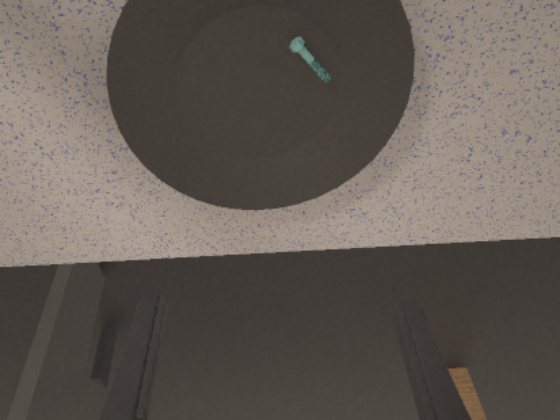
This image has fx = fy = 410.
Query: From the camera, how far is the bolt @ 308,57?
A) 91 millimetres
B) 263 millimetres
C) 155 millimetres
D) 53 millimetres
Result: B) 263 millimetres
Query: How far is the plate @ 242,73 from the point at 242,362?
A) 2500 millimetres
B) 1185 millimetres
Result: A) 2500 millimetres
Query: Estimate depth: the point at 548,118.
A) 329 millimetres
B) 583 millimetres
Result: A) 329 millimetres
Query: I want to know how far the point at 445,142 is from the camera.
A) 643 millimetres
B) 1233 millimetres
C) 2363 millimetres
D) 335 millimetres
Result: D) 335 millimetres
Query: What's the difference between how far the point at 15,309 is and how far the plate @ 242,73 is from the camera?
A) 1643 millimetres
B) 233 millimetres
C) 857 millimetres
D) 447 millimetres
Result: A) 1643 millimetres
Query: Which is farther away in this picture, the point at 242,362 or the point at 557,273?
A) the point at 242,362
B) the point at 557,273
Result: A) the point at 242,362
